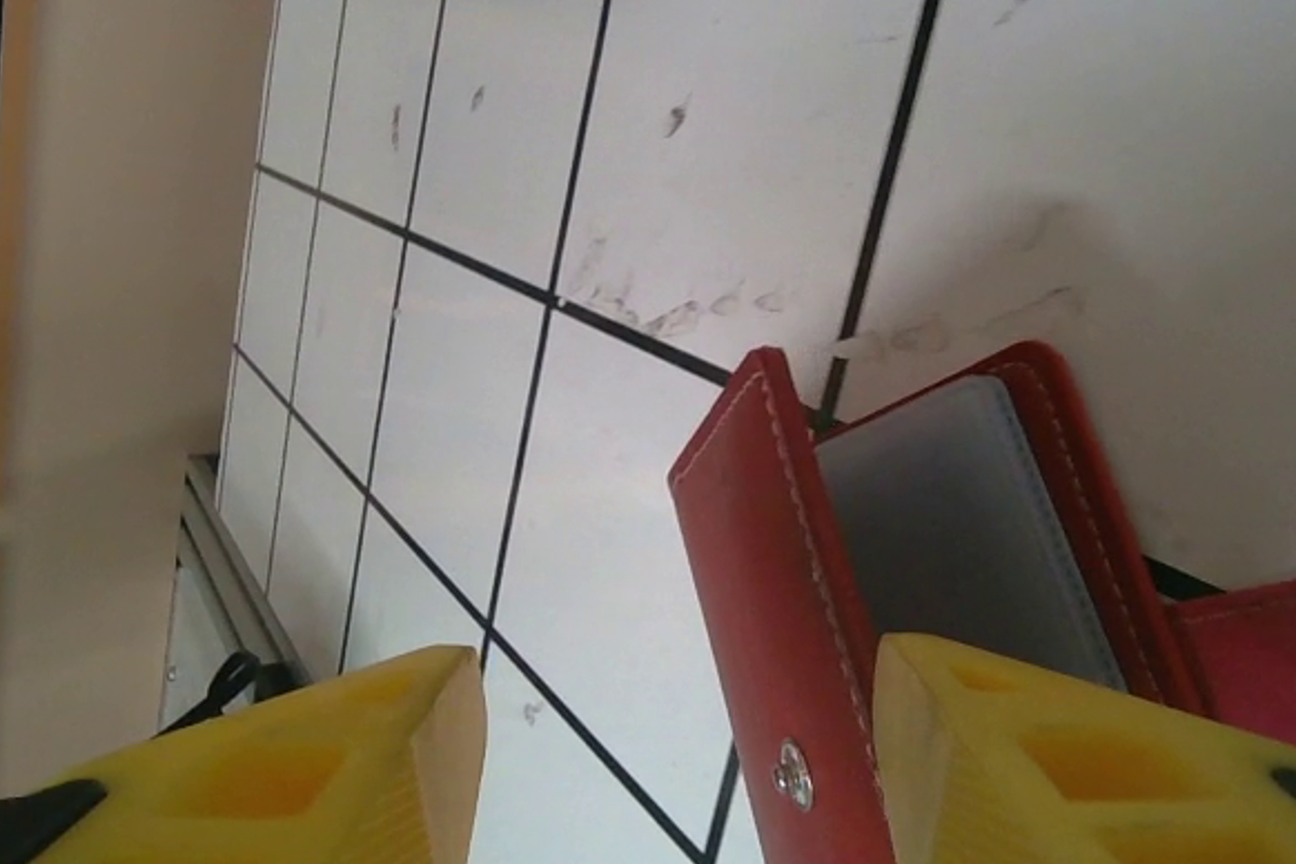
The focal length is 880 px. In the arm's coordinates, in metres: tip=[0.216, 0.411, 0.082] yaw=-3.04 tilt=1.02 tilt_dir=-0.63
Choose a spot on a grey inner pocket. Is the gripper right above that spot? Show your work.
Grey inner pocket: pixel (974, 526)
Going straight down, the gripper lands at: (981, 624)
Error right in the picture ≈ -0.001 m
Error up in the picture ≈ 0.014 m
Picture right, in the arm's axes = (cos(yaw), sin(yaw)) = (cos(-3.04), sin(-3.04)) = (-0.995, -0.101)
Picture up, in the arm's axes = (-sin(yaw), cos(yaw)) = (0.101, -0.995)
Move = error right · picture right + error up · picture up = -0.001 · (-0.995, -0.101) + 0.014 · (0.101, -0.995) = (0.002, -0.014) m
Goal = tip + move = (0.216, 0.411) + (0.002, -0.014) = (0.218, 0.397) m
Length of the move = √(0.002² + (-0.014)²) = 0.014 m
Lined up (within 0.02 m)? 0.014 < 0.02, so yes
